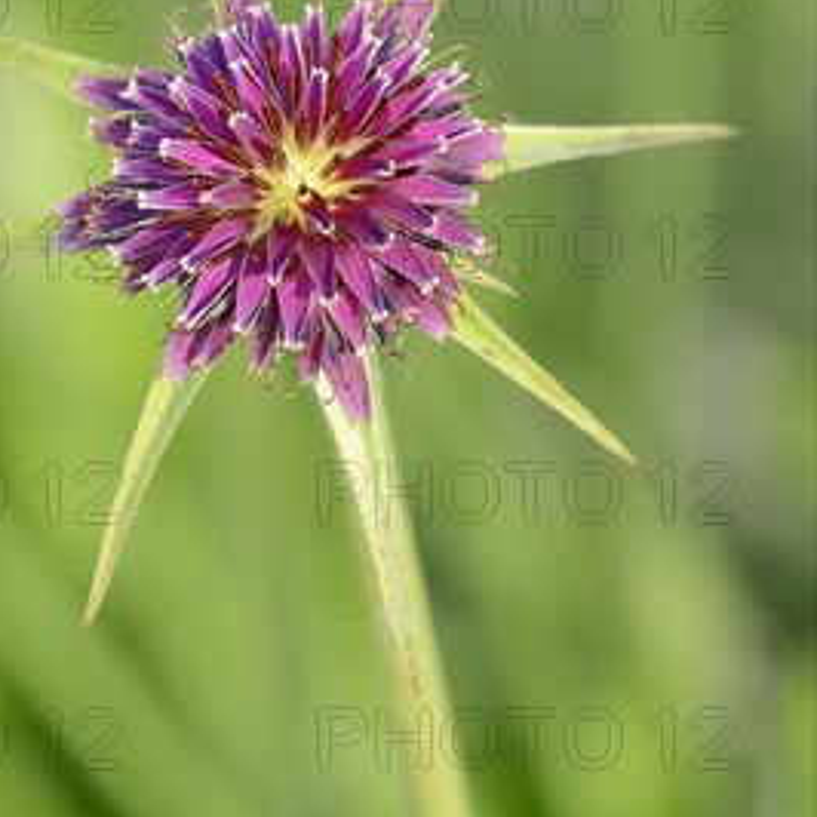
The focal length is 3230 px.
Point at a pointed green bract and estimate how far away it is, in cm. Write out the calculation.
Position in the image: (376, 520)
Edge pixels: (367, 363), (416, 689)
Size in pixels = √((416 − 367)² + (689 − 363)²) = 330 px
Physical size ≈ 2.4 cm
Distance from the camera = focal length × physical size / size in pixels = 3230 × 2.4 / 330 = 23.5 cm
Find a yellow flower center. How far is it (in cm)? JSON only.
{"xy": [299, 182], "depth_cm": 25.0}
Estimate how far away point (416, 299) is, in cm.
24.4
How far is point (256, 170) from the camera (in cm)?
24.9
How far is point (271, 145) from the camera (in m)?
0.249
